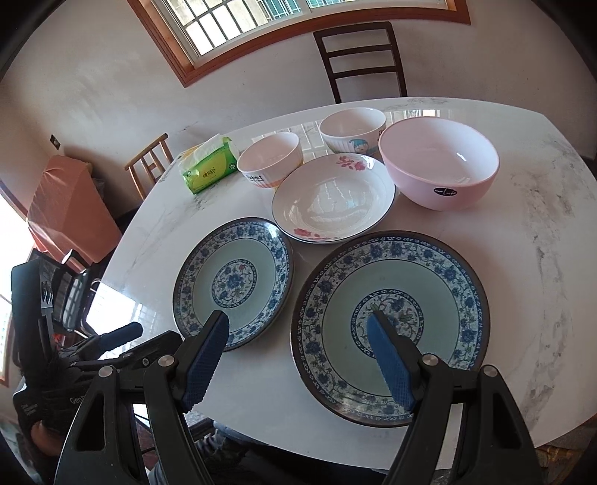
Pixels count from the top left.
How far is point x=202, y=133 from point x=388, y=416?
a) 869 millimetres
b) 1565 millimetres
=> b)
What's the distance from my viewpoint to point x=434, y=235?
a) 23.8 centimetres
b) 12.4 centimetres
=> a)
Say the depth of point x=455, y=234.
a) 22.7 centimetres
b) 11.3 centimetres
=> a)
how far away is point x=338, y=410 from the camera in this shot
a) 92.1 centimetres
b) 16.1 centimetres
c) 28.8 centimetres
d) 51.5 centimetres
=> b)
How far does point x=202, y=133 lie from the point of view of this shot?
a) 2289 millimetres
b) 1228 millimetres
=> b)
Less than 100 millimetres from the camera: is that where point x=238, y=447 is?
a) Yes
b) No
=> b)
